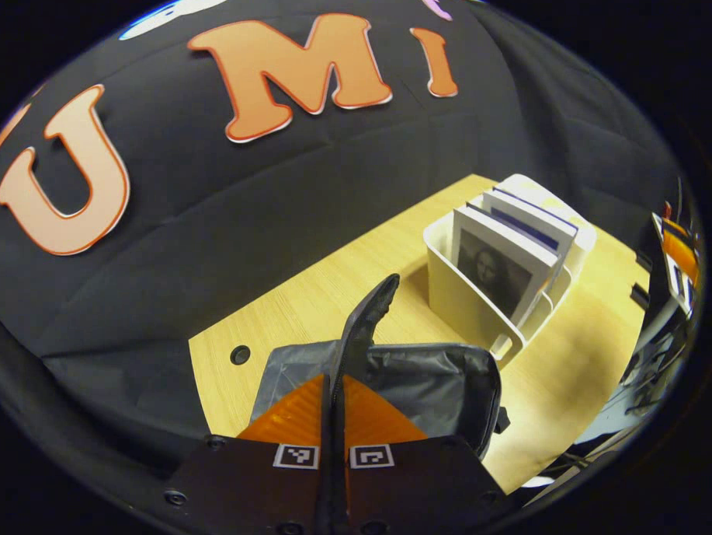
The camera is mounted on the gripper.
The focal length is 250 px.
does the surface at <257, 271> sit closer to the lens than the surface at <540, 300> does
[A] No
[B] Yes
Answer: [A]
does the surface at <212, 130> sit closer to the lens than the surface at <418, 169> does
[A] Yes
[B] No
Answer: [A]
does the surface at <516, 277> sit closer to the lens than the surface at <404, 281> does
[A] Yes
[B] No
Answer: [A]
How far is the surface at <317, 246> from where the picture was taken?
[A] 1.310 meters
[B] 0.622 meters
Answer: [B]
Length of the straight line joining the surface at <212, 130> and the surface at <257, 271>?
[A] 0.221 meters
[B] 0.372 meters
Answer: [B]
distance from the surface at <516, 277> to the surface at <317, 246>?
[A] 0.303 meters
[B] 0.468 meters
Answer: [B]
